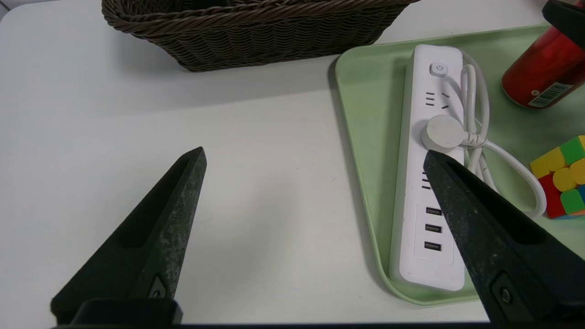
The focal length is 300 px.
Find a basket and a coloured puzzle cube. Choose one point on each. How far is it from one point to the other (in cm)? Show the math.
Basket: at (254, 32), depth ≈ 27.7 cm
Coloured puzzle cube: at (557, 168), depth ≈ 24.8 cm
Gap across the image ≈ 29.1 cm
Depth gap = 27.7 - 24.8 = 2.9 cm
Straight-line distance = sqrt(gap across the image^2 + depth gap^2) = sqrt(29.1^2 + 2.9^2) = 29.2 cm
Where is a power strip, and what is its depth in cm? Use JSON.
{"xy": [427, 264], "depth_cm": 22.0}
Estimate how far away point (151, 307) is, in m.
0.057
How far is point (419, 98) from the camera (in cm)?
27.9
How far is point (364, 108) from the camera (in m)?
0.314
